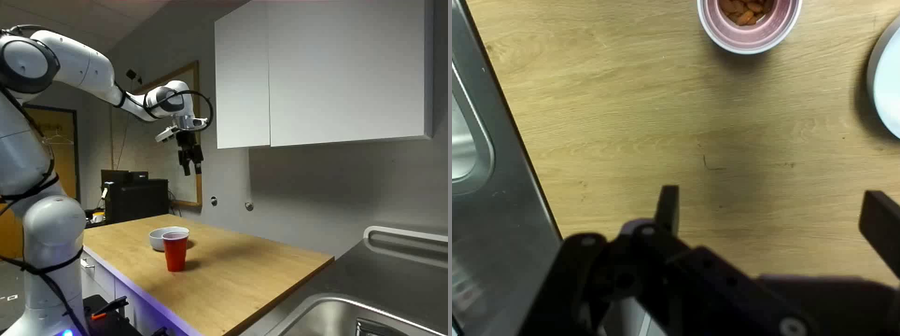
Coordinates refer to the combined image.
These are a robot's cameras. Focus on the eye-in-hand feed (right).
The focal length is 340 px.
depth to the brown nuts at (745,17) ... 40.5 centimetres
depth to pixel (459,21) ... 48.9 centimetres
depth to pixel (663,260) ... 10.0 centimetres
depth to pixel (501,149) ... 58.5 centimetres
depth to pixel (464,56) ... 51.5 centimetres
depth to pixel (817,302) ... 8.5 centimetres
